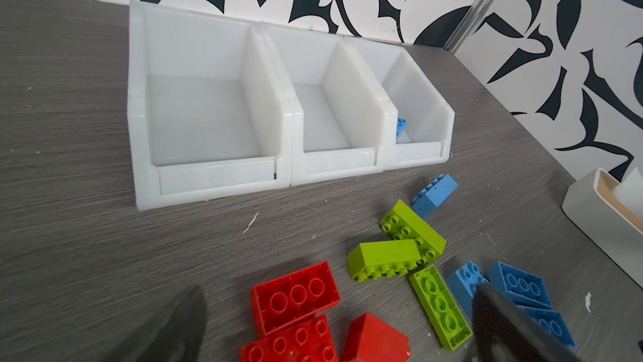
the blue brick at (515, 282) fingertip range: 31 centimeters
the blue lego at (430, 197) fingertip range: 26 centimeters
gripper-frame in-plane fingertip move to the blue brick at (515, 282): right: 20 centimeters / down: 18 centimeters
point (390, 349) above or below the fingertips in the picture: below
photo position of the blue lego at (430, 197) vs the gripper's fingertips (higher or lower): higher
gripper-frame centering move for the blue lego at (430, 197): right: 12 centimeters / down: 11 centimeters
